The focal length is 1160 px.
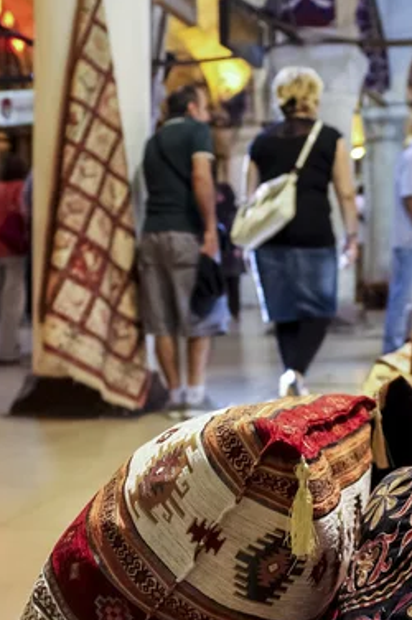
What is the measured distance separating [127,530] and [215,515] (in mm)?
94

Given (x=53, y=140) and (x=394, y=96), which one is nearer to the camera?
(x=53, y=140)

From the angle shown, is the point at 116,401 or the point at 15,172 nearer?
the point at 116,401

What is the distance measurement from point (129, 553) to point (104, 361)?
13.7 feet

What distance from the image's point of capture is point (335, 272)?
4758 mm

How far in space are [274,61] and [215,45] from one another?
13.8ft

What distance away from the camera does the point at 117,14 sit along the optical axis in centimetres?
534

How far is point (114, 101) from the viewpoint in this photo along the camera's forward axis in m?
5.15

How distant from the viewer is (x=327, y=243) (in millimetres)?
4771

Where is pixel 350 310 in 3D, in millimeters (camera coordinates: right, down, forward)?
(1809, 10, 14544)

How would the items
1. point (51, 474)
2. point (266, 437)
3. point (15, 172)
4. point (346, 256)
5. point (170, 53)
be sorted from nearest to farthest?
point (266, 437)
point (51, 474)
point (346, 256)
point (15, 172)
point (170, 53)

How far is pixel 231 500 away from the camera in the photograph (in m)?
1.02

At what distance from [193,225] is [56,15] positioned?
3.82ft

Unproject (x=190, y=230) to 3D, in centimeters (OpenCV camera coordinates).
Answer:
(-7, -36, 528)

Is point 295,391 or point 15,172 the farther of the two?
point 15,172

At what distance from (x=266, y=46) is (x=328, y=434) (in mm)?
9574

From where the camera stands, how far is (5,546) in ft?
9.93

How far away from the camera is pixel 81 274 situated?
17.0 feet

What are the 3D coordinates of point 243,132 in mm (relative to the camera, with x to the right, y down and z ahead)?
(435, -2081, 13568)

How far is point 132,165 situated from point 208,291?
697 millimetres

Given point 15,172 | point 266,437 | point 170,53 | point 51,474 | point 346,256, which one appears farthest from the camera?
point 170,53

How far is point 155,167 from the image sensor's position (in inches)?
205

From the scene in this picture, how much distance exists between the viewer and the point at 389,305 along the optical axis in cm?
687
